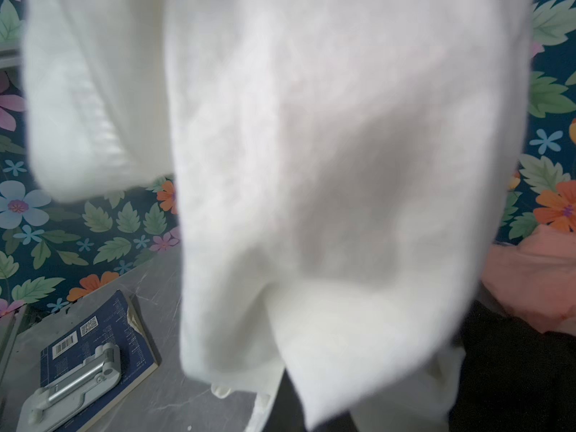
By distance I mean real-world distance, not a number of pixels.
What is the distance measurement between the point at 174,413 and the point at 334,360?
348 millimetres

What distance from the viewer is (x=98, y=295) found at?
51.8 centimetres

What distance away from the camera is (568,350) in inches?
6.69

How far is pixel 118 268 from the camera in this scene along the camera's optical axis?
62.3 centimetres

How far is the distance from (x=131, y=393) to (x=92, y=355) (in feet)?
0.342

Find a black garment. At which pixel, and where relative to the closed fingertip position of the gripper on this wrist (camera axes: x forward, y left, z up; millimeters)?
(544,374), offset (53, -162, -50)

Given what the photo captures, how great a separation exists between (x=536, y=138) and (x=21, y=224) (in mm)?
878

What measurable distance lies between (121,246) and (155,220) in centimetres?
9.0

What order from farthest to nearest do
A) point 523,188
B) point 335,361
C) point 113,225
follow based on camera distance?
1. point 113,225
2. point 523,188
3. point 335,361

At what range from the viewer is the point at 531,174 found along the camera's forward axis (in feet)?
1.066

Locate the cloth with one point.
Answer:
(319, 187)

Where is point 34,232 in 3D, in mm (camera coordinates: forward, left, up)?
(517, 495, -29)

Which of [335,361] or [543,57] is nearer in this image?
[335,361]

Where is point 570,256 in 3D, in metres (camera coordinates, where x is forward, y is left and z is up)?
(0.289, -0.371, -0.051)

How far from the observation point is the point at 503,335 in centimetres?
16.6

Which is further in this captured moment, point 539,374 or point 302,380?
point 539,374

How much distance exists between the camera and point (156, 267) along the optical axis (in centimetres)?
54.7

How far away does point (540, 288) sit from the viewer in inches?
10.62

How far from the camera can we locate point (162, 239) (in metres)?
0.654
